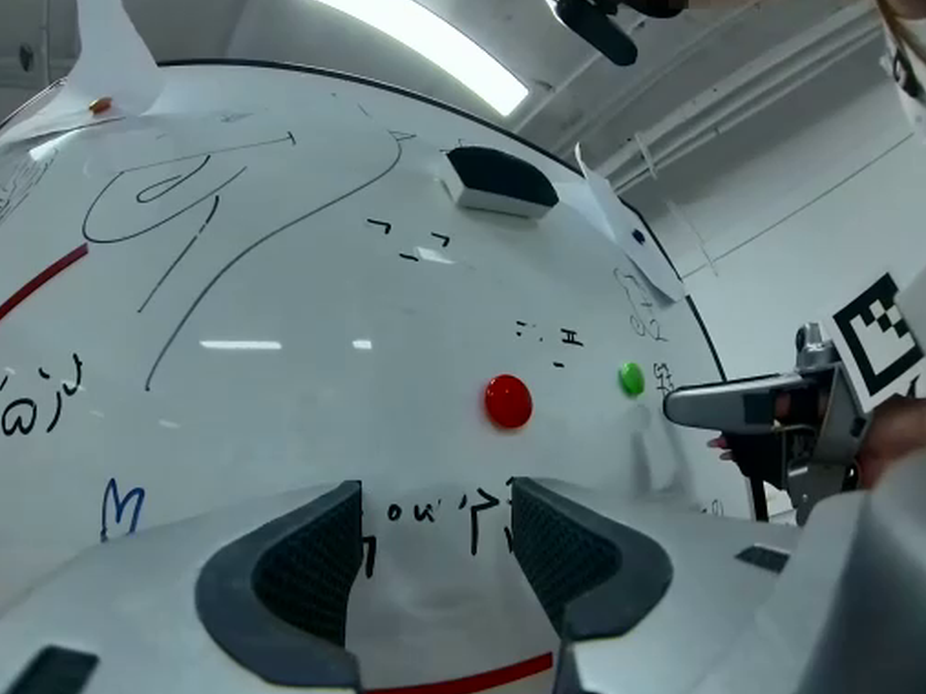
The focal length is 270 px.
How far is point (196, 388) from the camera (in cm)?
9.6
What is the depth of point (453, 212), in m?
0.21
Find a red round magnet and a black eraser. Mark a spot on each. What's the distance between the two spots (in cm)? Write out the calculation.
Red round magnet: pixel (510, 400), depth ≈ 14.6 cm
Black eraser: pixel (497, 179), depth ≈ 21.5 cm
Gap across the image ≈ 17.5 cm
Depth gap = 21.5 − 14.6 = 6.9 cm
Total distance = √(gap across the image² + depth gap²) = √(17.5² + 6.9²) = 18.8 cm
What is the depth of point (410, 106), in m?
0.30
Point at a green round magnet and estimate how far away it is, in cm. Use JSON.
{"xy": [631, 375], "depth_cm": 20.4}
